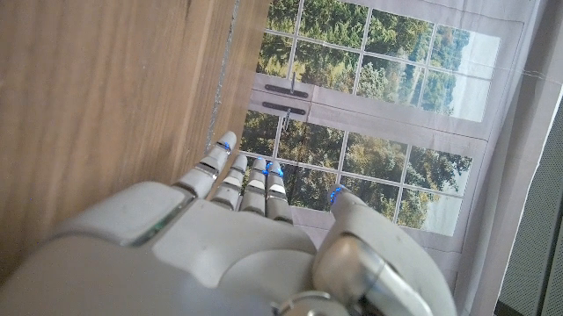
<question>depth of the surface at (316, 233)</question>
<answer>23.0 inches</answer>
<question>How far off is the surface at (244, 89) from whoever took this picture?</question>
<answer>18.2 inches</answer>
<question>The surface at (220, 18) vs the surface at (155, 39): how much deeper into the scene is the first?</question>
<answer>4.0 inches</answer>
